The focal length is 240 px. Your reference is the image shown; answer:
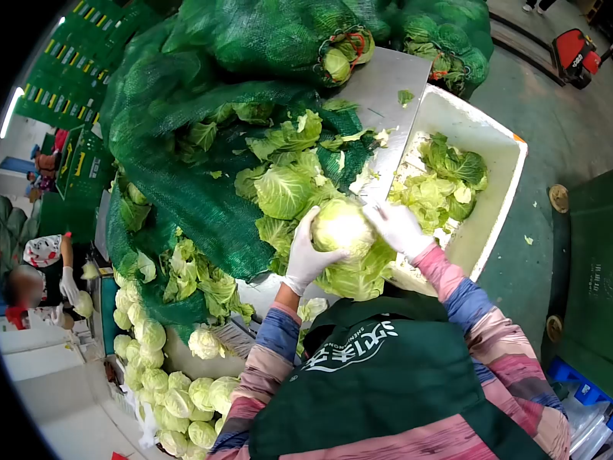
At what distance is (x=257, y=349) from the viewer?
348 mm

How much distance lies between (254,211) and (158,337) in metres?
0.62

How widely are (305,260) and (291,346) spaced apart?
15.7 centimetres

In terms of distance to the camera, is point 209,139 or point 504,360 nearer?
point 504,360

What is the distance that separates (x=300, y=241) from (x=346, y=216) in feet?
0.33

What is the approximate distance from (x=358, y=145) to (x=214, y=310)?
2.080 ft

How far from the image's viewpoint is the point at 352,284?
0.55 m

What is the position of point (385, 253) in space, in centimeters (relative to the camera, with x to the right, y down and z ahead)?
(18.3, 5.5, 52.4)

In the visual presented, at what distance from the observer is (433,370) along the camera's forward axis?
18.2cm

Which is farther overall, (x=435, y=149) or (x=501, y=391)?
(x=435, y=149)

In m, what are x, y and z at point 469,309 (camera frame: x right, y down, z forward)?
(0.249, 0.125, 0.285)

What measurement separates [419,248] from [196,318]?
0.63 meters

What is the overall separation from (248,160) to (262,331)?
1.572 feet

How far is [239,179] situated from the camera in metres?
0.66

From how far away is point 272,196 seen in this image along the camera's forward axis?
0.59m

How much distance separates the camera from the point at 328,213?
458 millimetres

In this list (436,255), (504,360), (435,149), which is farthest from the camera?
(435,149)

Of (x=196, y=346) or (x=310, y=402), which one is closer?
(x=310, y=402)

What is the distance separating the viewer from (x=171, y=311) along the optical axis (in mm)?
613

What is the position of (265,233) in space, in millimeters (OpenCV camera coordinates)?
(-100, 8, 567)

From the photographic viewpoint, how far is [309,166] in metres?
0.57

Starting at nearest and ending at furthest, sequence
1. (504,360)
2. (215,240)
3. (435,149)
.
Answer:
(504,360)
(215,240)
(435,149)

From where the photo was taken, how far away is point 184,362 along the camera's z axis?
735 mm
